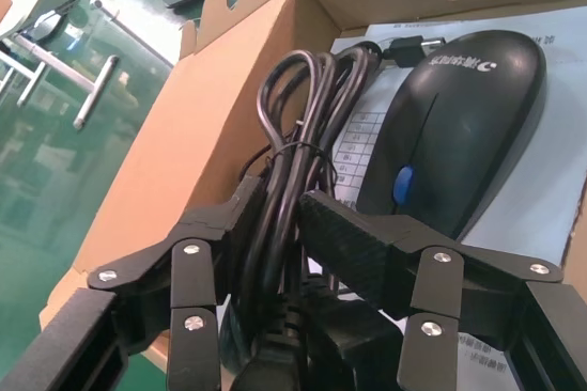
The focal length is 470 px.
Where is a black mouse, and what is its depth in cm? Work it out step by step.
Pixel: (452, 125)
Endpoints: (394, 99), (507, 155)
Apparent span = √((507 − 394)² + (155 − 99)²) = 126 px
True span ≈ 5.9 cm
Depth = focal length × true span / apparent span = 470 × 5.9 / 126 = 22.0 cm
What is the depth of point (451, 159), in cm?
20.3
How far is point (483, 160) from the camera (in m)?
0.197
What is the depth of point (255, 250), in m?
0.147
